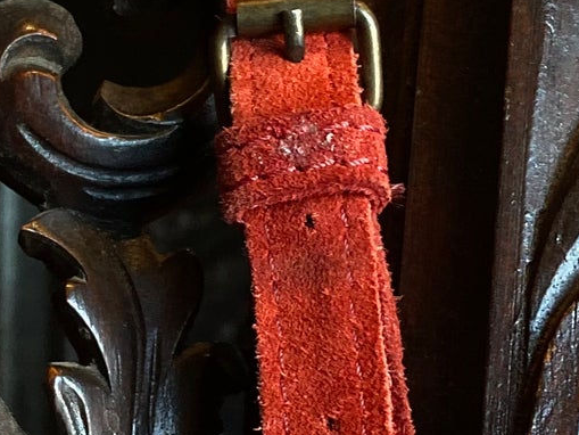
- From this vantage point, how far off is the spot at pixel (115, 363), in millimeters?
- ~433 mm
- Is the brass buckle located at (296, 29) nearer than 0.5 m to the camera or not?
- Yes
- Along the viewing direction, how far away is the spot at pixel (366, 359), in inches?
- ~15.6 in
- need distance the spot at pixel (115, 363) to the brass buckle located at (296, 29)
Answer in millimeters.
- ~75 mm
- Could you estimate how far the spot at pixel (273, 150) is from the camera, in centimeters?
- ~40.0 cm
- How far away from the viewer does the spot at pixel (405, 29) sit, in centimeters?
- ~44.8 cm
